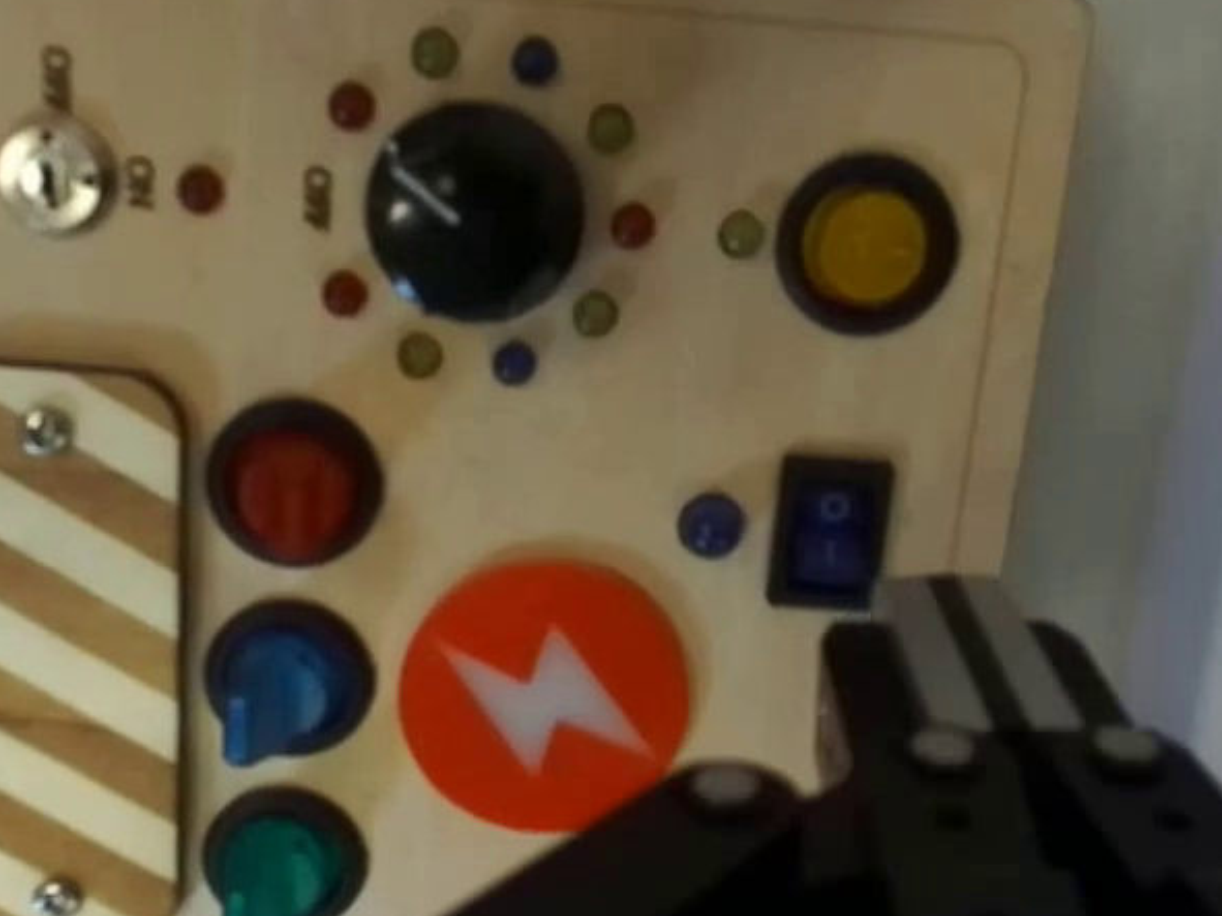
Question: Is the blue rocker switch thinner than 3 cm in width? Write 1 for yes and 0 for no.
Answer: 1

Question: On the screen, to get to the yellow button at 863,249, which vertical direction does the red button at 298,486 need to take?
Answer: Up

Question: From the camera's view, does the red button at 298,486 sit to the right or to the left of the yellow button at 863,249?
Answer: Left

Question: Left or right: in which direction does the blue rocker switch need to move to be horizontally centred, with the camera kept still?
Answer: Left

